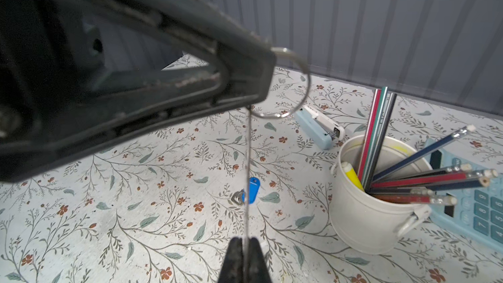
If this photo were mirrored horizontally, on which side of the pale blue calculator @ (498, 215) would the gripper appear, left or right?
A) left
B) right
B)
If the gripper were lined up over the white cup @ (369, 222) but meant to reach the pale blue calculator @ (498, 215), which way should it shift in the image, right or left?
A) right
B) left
A)
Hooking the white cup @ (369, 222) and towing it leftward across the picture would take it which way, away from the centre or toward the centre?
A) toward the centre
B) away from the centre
A)
